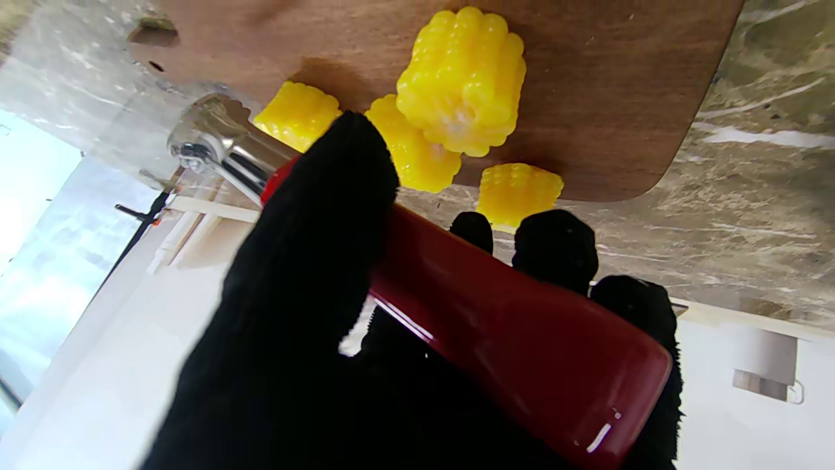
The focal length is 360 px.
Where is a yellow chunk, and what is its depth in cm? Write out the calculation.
Pixel: (427, 165)
Endpoints: (367, 111), (448, 185)
Apparent size = √((448 - 367)² + (185 - 111)²) = 110 px
Actual size ≈ 5.3 cm
Distance from the camera = focal length · actual size / apparent size = 360 · 5.3 / 110 = 17.3 cm
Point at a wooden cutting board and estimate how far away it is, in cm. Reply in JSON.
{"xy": [622, 56], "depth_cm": 12.7}
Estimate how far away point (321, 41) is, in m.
0.170
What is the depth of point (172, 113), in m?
0.343
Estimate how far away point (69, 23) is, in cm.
24.7
